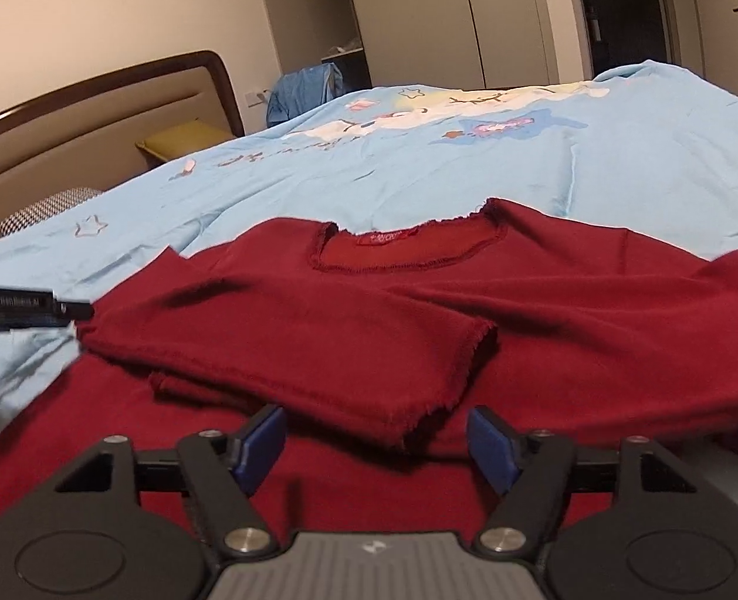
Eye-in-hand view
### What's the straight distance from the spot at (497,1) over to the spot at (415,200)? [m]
2.504 meters

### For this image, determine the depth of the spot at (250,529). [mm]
62 millimeters

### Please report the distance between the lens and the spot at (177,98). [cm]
184.1 centimeters

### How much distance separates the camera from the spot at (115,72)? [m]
1.553 meters

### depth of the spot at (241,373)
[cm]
21.8 centimeters

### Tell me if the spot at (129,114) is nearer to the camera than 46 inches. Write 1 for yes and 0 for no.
0

